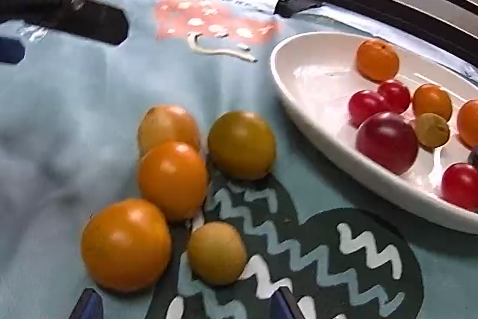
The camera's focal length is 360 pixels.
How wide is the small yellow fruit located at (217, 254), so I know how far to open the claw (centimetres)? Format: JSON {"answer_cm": 2.5}
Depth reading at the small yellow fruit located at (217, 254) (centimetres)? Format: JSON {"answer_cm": 15.0}
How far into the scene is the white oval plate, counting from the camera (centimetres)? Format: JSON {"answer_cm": 29.1}
